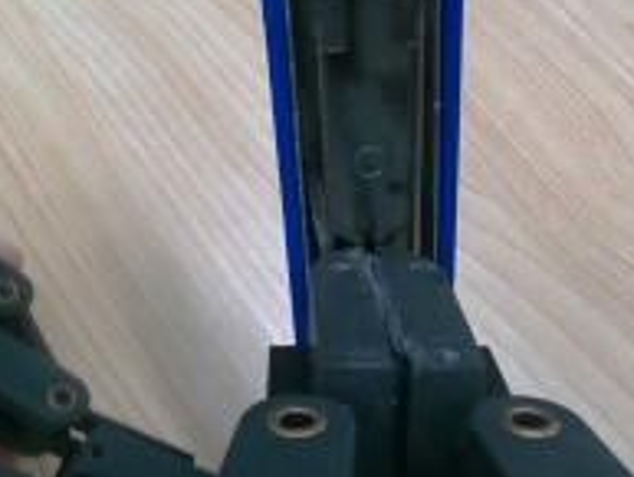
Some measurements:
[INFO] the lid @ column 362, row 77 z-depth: 96 mm
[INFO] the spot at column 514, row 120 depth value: 235 mm
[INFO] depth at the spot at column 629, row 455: 170 mm
